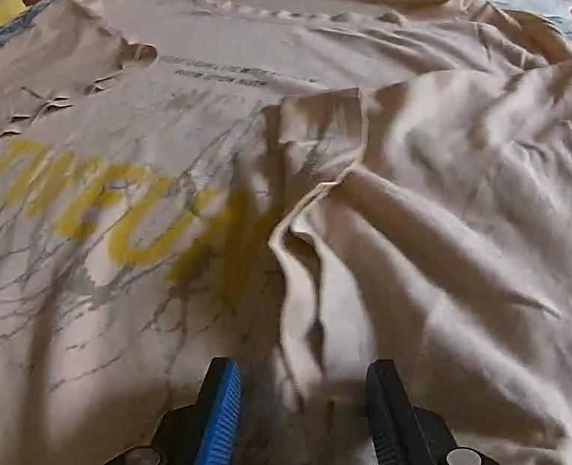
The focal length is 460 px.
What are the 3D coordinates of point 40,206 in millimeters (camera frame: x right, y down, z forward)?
(-90, -11, 154)

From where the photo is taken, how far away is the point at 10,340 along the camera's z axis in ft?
0.389

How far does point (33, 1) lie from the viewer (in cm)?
79.8

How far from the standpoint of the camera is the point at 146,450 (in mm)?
76

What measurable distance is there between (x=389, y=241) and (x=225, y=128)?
0.082m

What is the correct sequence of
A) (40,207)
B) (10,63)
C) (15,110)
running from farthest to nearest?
(10,63) > (15,110) > (40,207)

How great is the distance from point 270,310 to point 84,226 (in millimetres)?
71

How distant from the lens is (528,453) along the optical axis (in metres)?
0.091

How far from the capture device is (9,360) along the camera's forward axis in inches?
4.53

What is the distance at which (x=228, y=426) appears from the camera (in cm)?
9.6

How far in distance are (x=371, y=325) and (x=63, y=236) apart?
10.3cm

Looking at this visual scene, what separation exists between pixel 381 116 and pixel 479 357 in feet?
0.333

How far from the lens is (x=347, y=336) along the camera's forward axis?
4.63 inches

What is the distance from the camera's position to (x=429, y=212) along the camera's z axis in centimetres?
13.6

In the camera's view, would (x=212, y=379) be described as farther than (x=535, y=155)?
No

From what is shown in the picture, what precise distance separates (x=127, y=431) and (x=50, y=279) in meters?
0.055

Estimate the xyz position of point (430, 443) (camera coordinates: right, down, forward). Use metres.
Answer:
(0.027, 0.040, 0.079)

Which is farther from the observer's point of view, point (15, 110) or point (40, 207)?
point (15, 110)

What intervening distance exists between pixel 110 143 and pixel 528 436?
0.176m

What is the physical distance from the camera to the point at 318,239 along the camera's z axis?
0.134 metres

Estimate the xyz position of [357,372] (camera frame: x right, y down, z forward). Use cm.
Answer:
(1.8, 3.5, 11.2)

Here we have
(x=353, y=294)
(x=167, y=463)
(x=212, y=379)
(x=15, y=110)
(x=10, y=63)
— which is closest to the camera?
(x=167, y=463)

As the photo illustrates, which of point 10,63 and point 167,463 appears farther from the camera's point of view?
point 10,63
